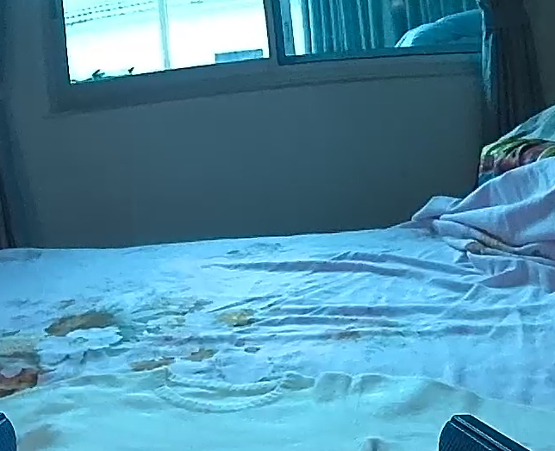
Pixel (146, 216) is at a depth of 234 cm.
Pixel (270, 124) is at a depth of 227 cm.
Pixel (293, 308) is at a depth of 103 cm.
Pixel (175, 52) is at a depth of 243 cm.
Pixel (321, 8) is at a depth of 237 cm.
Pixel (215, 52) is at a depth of 242 cm.
